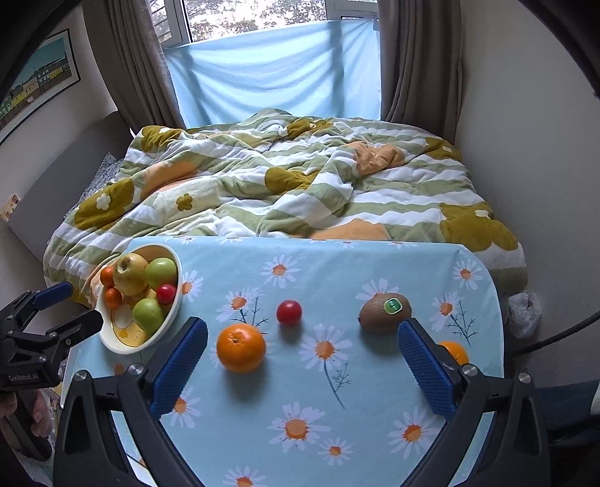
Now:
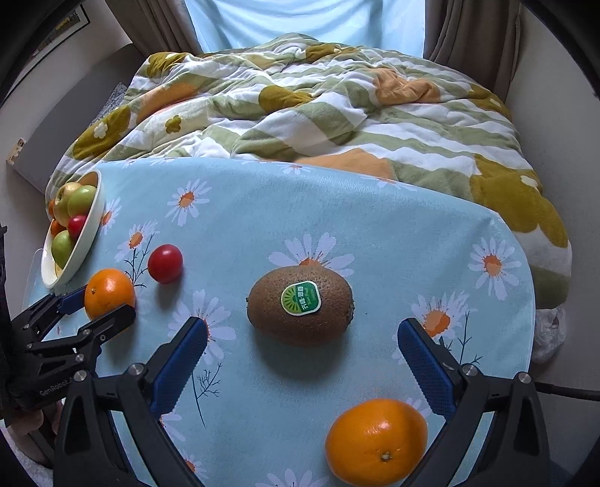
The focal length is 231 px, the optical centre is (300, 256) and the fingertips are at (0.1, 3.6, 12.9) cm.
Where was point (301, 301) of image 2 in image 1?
[393, 306]
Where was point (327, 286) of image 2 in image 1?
[400, 298]
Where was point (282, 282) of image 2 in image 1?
[379, 302]
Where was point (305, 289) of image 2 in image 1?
[393, 301]
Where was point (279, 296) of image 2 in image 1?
[383, 308]
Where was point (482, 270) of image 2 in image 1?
[460, 278]
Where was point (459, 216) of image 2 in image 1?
[443, 254]
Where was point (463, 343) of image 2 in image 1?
[462, 314]
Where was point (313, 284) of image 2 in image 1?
[394, 298]
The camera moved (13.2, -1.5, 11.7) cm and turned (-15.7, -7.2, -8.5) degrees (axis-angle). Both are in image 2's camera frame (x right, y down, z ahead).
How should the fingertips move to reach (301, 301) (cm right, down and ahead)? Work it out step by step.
Same point in image 1: (393, 306)
Lens distortion: too large to triangulate
Depth by eye ≈ 12.1 cm
Right of the camera = (x - centre x) × depth / focal length = (301 - 300) × 12.1 / 231 = 0.1 cm
Down from the camera = (y - centre y) × depth / focal length = (301 - 256) × 12.1 / 231 = 2.4 cm
From the fingertips = (right, down, depth) - fingertips = (0.1, 2.4, 12.1) - (0.1, 3.6, 12.9) = (0.0, -1.2, -0.8) cm
Between the fingers? maybe
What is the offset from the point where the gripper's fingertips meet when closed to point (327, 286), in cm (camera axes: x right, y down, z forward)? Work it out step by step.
Same point in image 1: (400, 298)
Lens distortion: too large to triangulate
Depth by eye ≈ 12.5 cm
Right of the camera = (x - centre x) × depth / focal length = (327 - 300) × 12.5 / 231 = 1.5 cm
Down from the camera = (y - centre y) × depth / focal length = (286 - 256) × 12.5 / 231 = 1.6 cm
From the fingertips = (right, down, depth) - fingertips = (1.5, 1.6, 12.5) - (0.1, 3.6, 12.9) = (1.4, -2.0, -0.4) cm
Between the fingers? no
